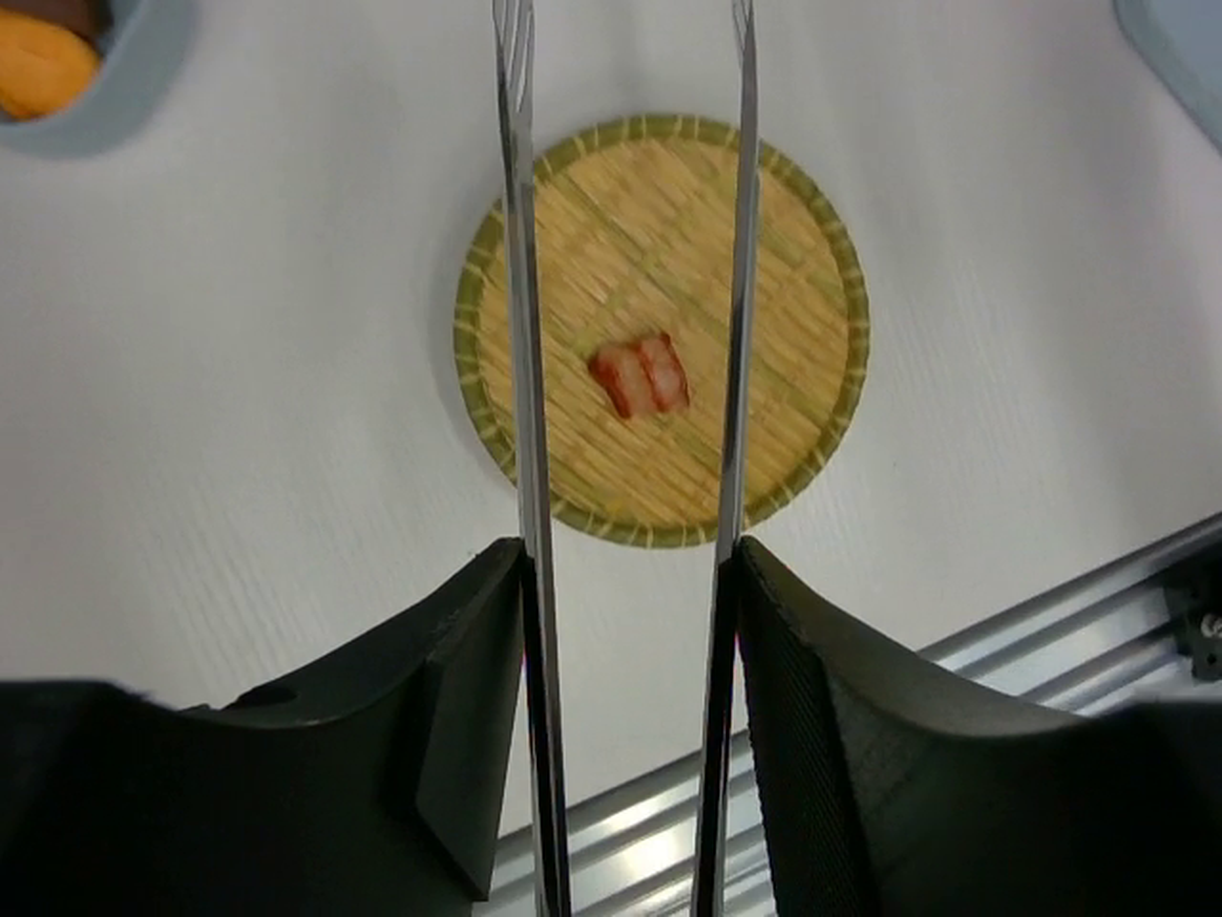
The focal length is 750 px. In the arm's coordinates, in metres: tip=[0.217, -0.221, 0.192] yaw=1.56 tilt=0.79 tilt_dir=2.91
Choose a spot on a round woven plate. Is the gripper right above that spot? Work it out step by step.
Round woven plate: at (634, 195)
Where the gripper would land: (545, 467)
Offset right in the image ≈ 0.039 m
Offset up in the image ≈ 0.111 m
Image right, in the arm's axes = (cos(yaw), sin(yaw)) = (cos(1.56), sin(1.56)) = (0.011, 1.000)
Image up, in the arm's axes = (-sin(yaw), cos(yaw)) = (-1.000, 0.011)
Move = offset right * image right + offset up * image up = 0.039 * (0.011, 1.000) + 0.111 * (-1.000, 0.011) = (-0.111, 0.040) m
New position = tip + move = (0.217, -0.221) + (-0.111, 0.040) = (0.106, -0.181) m
Distance to move = sqrt((-0.111)^2 + 0.040^2) = 0.118 m
Lined up (within 0.02 m)? 0.118 >= 0.02, so no
